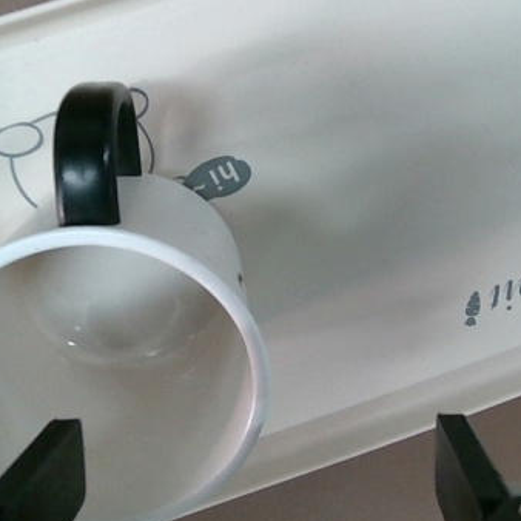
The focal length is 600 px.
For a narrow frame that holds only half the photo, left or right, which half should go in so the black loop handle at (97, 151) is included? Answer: left
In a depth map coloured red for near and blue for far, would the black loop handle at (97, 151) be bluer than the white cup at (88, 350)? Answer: no
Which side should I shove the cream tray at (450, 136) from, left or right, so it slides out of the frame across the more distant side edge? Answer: right
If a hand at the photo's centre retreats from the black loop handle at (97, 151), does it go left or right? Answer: right
